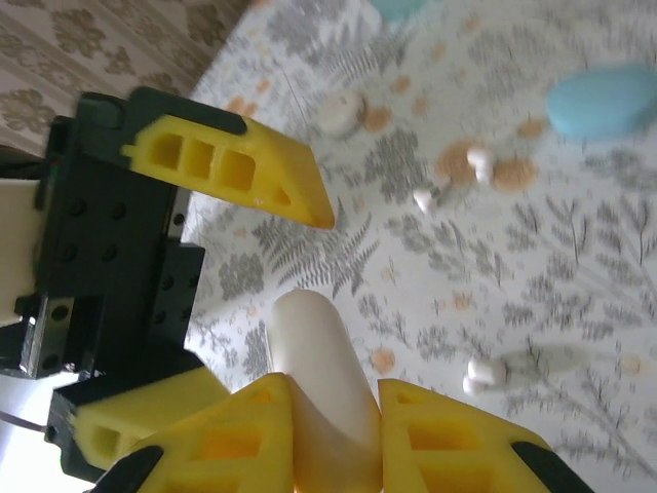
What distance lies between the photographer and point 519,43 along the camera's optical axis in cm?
32.0

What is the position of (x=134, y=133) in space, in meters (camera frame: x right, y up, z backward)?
(-0.062, 0.035, -0.125)

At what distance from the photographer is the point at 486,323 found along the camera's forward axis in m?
0.257

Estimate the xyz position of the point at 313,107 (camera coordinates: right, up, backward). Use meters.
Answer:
(-0.020, 0.155, -0.448)

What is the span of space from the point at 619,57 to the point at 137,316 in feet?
1.104

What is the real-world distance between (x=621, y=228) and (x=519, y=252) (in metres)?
0.057

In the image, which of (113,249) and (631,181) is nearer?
(113,249)

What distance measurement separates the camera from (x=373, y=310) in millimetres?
309

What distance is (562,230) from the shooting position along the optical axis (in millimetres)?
251

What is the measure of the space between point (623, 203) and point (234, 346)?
0.328 meters

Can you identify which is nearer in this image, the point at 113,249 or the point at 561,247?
the point at 113,249

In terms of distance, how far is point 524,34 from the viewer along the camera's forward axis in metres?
0.322

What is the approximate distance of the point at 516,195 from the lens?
0.277 metres

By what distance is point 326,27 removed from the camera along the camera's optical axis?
1.619ft

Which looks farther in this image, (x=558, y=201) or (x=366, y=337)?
(x=366, y=337)

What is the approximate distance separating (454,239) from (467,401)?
11.0cm

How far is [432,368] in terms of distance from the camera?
0.874 feet
